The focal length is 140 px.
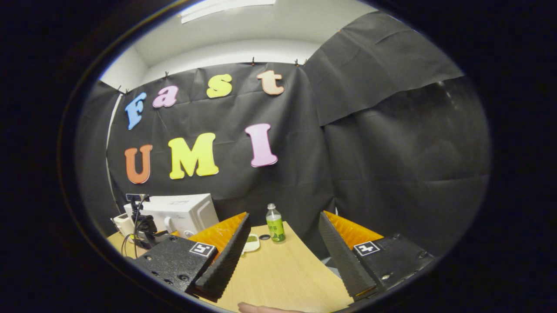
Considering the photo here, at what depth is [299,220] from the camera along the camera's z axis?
875 mm

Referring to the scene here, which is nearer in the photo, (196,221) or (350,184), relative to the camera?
(196,221)

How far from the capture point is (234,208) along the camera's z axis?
2.533ft

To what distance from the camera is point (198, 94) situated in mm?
792

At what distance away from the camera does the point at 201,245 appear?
6.5cm

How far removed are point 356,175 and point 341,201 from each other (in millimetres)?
258

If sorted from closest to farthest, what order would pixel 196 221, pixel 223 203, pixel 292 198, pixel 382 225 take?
pixel 196 221 < pixel 382 225 < pixel 223 203 < pixel 292 198

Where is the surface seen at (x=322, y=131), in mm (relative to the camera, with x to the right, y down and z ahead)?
(310, -234, 943)

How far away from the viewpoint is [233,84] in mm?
864

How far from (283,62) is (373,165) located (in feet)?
4.009

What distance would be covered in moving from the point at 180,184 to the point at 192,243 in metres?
0.864

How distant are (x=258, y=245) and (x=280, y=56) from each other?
1.634m

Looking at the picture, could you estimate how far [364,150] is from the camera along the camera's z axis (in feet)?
2.062

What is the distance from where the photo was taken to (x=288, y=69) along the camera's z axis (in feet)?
3.241

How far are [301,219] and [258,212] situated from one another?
31.1 centimetres

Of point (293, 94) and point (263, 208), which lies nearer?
point (263, 208)

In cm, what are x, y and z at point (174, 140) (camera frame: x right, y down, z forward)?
(-70.3, -14.9, 72.7)

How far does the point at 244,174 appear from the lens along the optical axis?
805 millimetres

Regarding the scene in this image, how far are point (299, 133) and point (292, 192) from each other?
17.90 inches

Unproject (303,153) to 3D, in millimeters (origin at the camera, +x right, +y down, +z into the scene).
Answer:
(165, -50, 920)

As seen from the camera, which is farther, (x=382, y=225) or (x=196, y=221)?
(x=382, y=225)

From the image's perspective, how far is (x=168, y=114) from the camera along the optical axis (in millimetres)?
719

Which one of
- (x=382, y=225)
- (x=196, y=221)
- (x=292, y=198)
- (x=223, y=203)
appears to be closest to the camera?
(x=196, y=221)
